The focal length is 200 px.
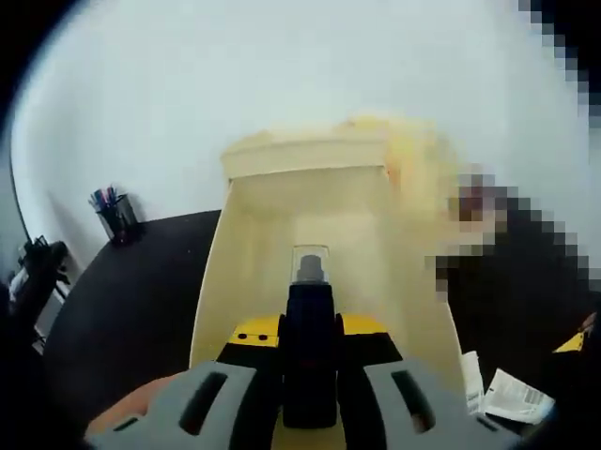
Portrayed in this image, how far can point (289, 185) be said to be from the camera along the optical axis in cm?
15.8

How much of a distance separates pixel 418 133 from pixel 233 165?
26.4 centimetres

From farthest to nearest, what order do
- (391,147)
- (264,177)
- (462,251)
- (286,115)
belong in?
(286,115)
(391,147)
(462,251)
(264,177)

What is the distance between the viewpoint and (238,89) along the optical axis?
10.74 inches

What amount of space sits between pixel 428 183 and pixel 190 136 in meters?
0.421

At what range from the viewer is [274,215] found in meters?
0.174

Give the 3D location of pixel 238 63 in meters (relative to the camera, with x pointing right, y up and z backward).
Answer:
(-0.115, 0.281, -0.245)

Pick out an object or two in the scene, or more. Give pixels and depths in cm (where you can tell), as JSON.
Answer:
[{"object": "dark bottle", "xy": [309, 356], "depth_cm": 8.0}, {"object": "open pale wooden drawer", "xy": [235, 272]}, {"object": "pen cup", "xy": [113, 217]}]

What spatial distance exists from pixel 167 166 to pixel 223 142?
14.0 cm

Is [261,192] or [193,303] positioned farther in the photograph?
[193,303]

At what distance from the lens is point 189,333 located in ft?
0.510

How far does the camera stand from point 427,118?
30.9 cm

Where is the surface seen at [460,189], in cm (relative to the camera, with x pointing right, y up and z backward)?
(25.3, 5.7, -24.4)

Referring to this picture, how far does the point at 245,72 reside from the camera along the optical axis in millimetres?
257

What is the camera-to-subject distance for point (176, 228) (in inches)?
13.59

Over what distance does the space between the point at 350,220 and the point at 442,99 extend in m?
0.381

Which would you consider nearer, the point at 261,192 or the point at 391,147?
the point at 261,192

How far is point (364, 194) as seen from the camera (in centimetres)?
16.4
